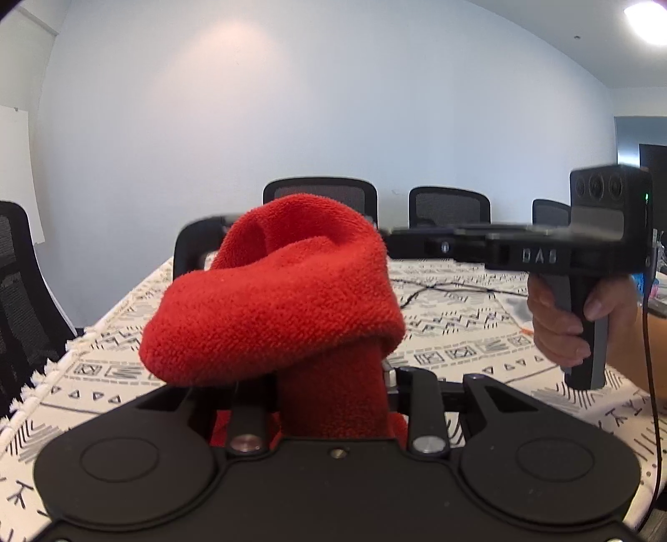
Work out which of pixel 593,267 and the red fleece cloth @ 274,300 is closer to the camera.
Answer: The red fleece cloth @ 274,300.
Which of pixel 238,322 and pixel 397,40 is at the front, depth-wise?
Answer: Pixel 238,322.
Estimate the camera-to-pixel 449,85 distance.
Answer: 1434 mm.
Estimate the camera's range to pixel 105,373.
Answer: 248 mm.
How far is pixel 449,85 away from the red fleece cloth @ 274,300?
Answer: 1813 mm.
